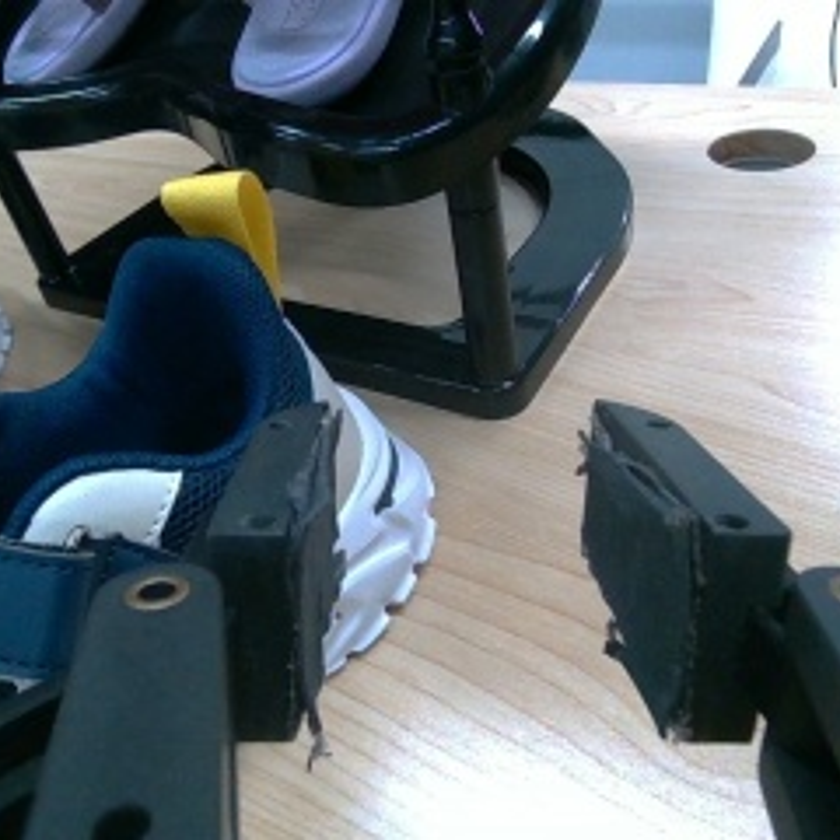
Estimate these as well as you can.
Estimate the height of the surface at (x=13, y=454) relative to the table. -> 8 centimetres
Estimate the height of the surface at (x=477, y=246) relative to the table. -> 6 centimetres
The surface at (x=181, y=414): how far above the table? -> 6 centimetres
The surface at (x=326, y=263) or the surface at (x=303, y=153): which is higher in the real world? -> the surface at (x=303, y=153)
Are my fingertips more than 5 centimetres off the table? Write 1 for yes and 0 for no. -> 1
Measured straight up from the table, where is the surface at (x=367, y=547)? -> 3 centimetres
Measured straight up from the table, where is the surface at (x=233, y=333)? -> 9 centimetres
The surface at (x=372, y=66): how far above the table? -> 11 centimetres
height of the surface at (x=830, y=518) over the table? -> 0 centimetres
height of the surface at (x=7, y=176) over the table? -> 7 centimetres
